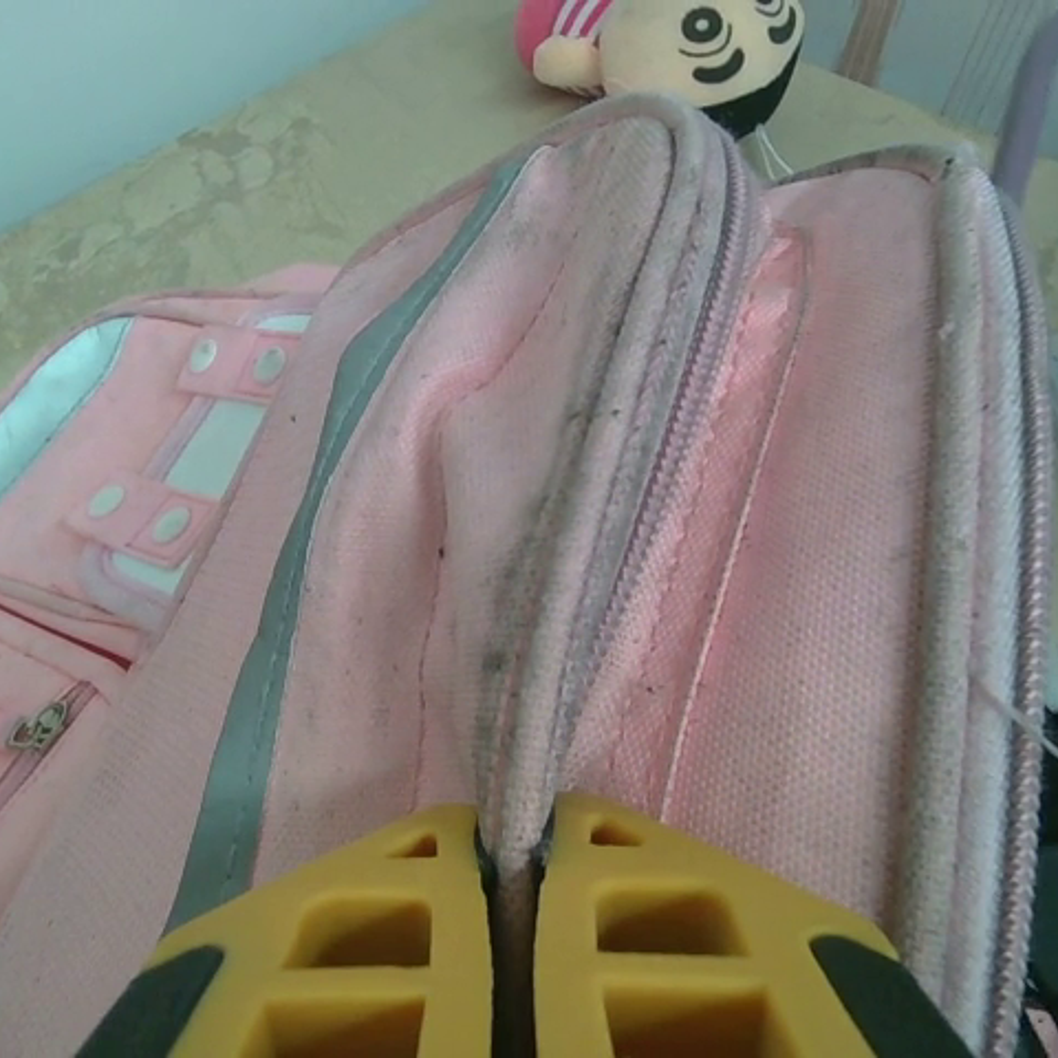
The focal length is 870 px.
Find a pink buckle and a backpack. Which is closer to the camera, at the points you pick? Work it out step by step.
Pink buckle: pixel (135, 516), depth ~ 29.8 cm
Backpack: pixel (629, 490), depth ~ 9.4 cm
Compare the depths: 9.4 < 29.8
Closer: backpack
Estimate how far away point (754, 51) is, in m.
0.47
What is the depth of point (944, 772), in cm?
8.2
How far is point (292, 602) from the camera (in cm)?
13.0
